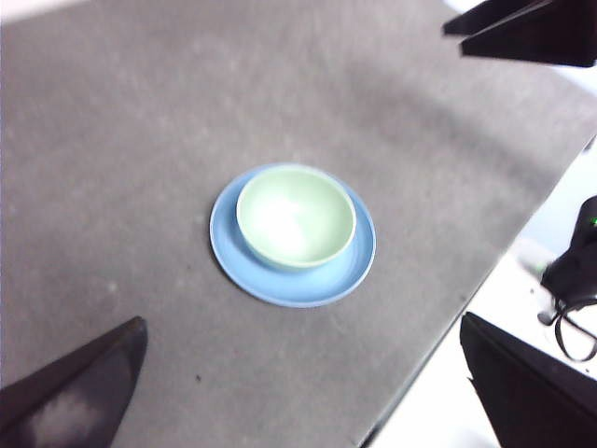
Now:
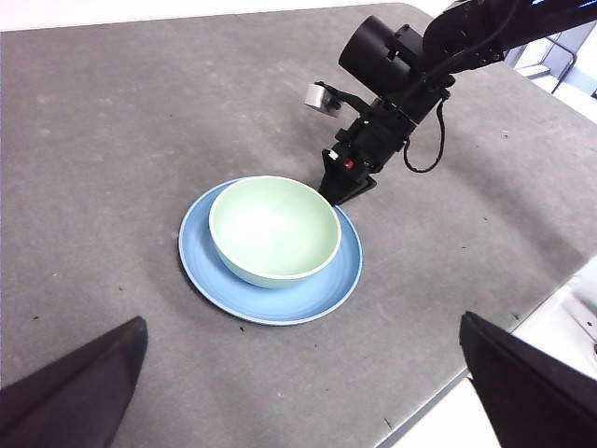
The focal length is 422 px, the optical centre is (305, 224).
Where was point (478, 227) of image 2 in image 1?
[421, 206]
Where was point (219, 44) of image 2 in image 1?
[123, 33]
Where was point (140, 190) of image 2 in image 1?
[65, 241]
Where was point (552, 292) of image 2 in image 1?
[496, 262]
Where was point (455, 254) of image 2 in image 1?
[401, 242]
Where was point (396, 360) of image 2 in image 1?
[353, 372]
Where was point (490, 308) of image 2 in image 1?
[437, 294]
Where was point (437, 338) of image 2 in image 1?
[389, 339]
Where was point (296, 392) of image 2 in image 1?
[260, 431]
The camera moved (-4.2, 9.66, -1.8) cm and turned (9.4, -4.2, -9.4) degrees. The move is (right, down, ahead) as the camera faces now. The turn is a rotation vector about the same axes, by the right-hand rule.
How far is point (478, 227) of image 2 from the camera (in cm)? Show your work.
Same point in image 1: (421, 206)
Lens distortion: small
Without the rotation = (421, 206) rotated by (-9.4, 4.2, 9.4) degrees = (452, 298)
Shift in y = 298 - 227 = 71 px
Pixels from centre = 298 - 224 = 74 px
Depth = (focal length * move down - pixels from centre * move ahead) / shift = (422 * 9.66 - 74 * (-1.8)) / 71 = (4076.52 - (-133.2)) / 71 = 4209.72 / 71 = 59.3 cm
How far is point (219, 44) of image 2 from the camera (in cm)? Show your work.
Same point in image 1: (123, 33)
Lens distortion: small
Without the rotation = (123, 33) rotated by (-9.4, 4.2, 9.4) degrees = (193, 93)
Shift in y = 93 - 44 = 49 px
Pixels from centre = 93 - 224 = -131 px
Depth = (focal length * move down - pixels from centre * move ahead) / shift = (422 * 9.66 - (-131) * (-1.8)) / 49 = (4076.52 - 235.8) / 49 = 3840.72 / 49 = 78.4 cm
